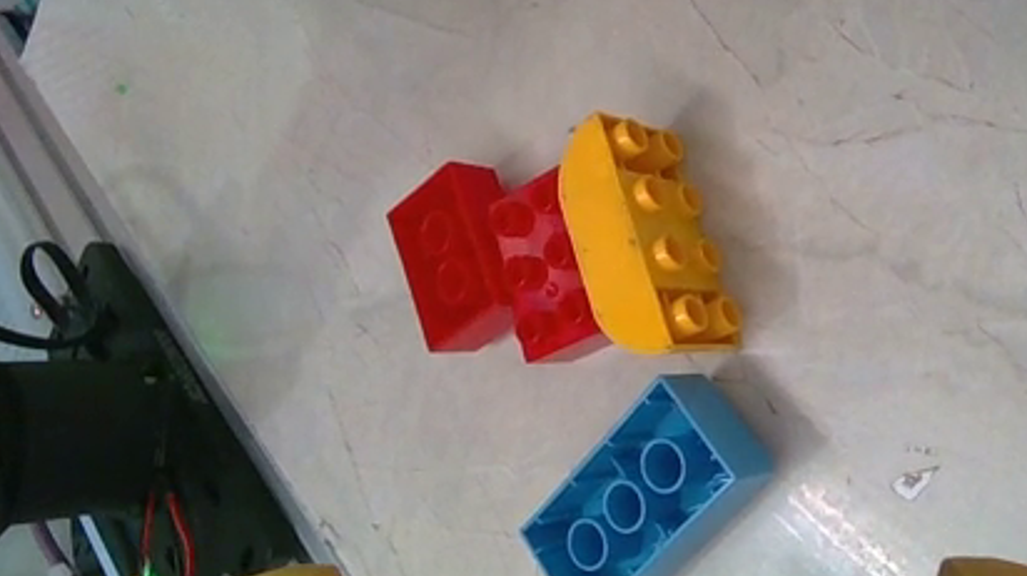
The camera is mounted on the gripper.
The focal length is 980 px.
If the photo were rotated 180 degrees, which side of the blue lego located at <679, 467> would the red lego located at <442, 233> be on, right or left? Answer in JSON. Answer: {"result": "right"}
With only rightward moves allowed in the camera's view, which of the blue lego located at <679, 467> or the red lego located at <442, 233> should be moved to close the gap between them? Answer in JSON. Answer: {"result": "the red lego"}
